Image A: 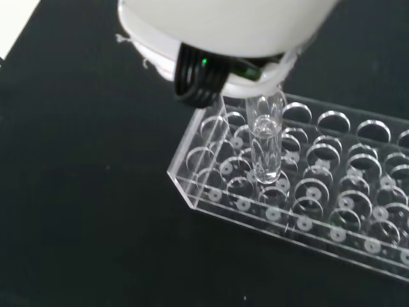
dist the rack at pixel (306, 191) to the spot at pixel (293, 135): 4.9cm.
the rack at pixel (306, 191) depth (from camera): 30.0cm.
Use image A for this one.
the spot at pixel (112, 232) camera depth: 31.3cm.
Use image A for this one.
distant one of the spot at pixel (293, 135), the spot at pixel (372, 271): The spot at pixel (293, 135).
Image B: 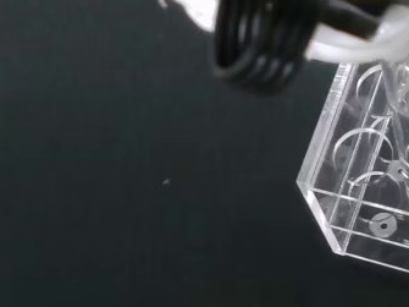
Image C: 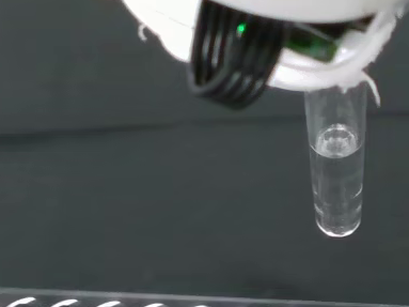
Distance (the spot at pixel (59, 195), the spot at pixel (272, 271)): 17.0cm.
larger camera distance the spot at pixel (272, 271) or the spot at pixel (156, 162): The spot at pixel (156, 162).
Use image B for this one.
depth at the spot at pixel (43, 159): 36.0cm.
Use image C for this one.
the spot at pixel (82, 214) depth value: 46.6cm.
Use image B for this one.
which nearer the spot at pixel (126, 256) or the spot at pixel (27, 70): The spot at pixel (126, 256).
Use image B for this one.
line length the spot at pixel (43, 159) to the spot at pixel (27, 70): 5.3cm.
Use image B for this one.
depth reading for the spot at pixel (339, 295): 28.8cm.
